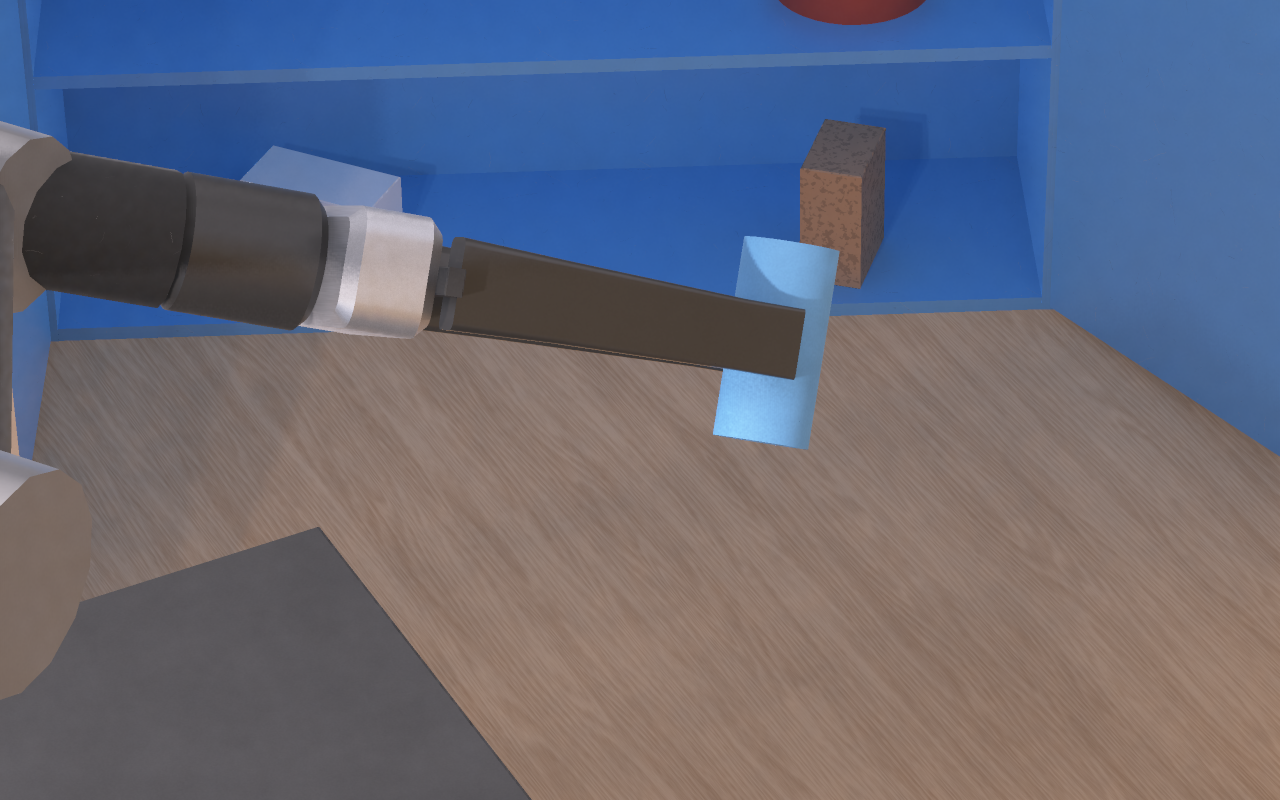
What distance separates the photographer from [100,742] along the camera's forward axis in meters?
1.93

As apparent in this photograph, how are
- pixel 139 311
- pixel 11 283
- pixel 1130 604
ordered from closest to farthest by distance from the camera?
pixel 11 283, pixel 1130 604, pixel 139 311

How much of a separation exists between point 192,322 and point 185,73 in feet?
0.63

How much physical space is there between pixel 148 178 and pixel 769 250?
20.2 centimetres

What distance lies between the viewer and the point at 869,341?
3304mm

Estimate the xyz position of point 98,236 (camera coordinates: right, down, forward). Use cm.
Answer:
(-16.3, -4.9, 153.6)

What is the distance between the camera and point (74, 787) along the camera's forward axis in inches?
75.08

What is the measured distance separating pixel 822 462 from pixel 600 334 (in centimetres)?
163.4

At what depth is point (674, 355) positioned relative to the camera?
62.41 inches

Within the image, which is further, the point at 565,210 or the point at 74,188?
the point at 565,210

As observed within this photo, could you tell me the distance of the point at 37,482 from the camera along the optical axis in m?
1.17

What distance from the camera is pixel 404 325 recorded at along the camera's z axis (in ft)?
5.07

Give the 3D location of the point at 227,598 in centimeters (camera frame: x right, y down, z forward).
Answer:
(-16.1, 7.8, 199.9)

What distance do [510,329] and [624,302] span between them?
0.04m

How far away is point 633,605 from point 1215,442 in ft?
1.31

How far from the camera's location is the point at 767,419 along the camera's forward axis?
1612 millimetres

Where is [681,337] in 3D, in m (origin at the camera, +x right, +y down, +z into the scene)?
(0.013, -0.019, 1.586)

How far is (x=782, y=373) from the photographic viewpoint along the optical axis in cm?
160.4

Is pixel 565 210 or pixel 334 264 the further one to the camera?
pixel 565 210

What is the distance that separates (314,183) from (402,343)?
124mm

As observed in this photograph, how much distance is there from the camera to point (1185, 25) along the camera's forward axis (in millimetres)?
3103

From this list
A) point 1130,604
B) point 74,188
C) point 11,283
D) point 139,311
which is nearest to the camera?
point 11,283

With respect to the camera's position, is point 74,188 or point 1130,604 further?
point 1130,604
